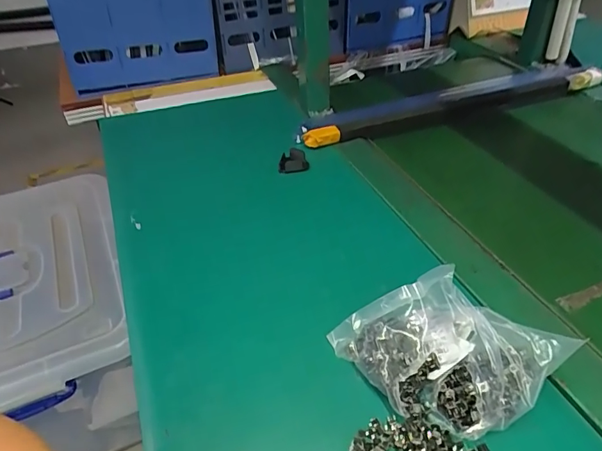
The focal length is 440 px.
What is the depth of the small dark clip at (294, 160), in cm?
59.3
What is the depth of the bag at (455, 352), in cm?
33.1
